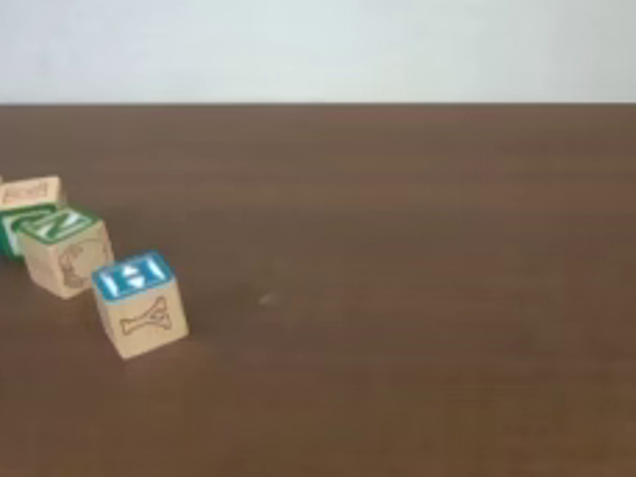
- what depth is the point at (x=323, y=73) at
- That's 64.1 centimetres.
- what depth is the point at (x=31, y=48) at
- That's 68.0 centimetres.
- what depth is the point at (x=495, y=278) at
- That's 43.6 centimetres.
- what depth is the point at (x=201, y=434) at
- That's 37.0 centimetres.
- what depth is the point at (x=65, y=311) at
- That's 45.8 centimetres.
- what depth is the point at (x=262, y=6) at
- That's 62.5 centimetres.
